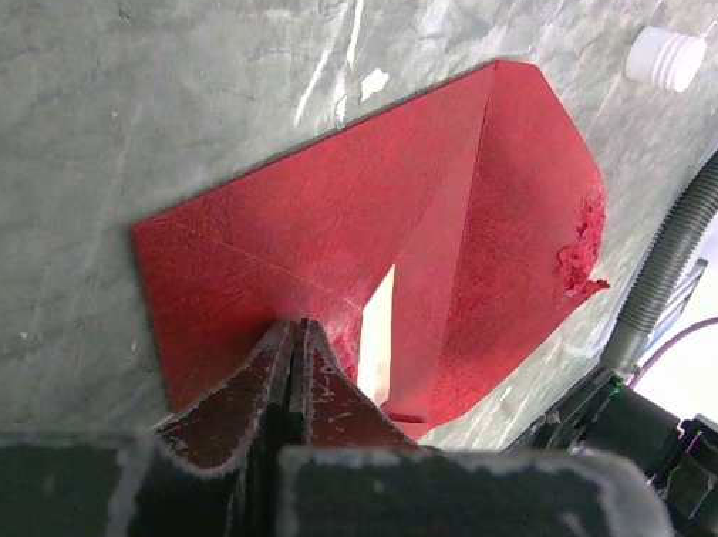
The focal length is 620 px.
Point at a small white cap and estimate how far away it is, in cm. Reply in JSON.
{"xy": [664, 57], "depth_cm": 22.4}
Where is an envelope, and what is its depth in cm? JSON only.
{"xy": [447, 195], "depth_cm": 17.9}
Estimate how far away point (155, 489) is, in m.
0.037
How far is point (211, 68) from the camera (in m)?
0.102
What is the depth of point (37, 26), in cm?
8.0
